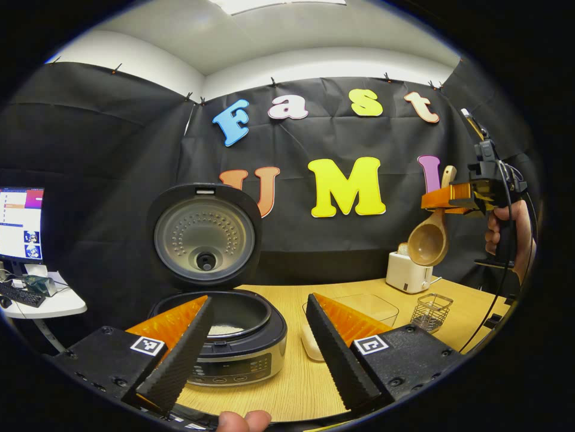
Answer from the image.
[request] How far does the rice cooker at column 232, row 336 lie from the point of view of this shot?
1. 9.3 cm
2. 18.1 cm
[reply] 2
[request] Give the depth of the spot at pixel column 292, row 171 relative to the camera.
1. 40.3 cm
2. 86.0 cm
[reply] 2
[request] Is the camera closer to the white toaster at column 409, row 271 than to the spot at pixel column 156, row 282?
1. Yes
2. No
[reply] 1
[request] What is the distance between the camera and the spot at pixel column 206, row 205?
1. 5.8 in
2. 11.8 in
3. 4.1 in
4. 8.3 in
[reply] 2
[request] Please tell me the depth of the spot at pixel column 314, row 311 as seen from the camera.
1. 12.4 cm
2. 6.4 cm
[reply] 1
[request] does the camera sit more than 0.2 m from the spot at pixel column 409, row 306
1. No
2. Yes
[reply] 2
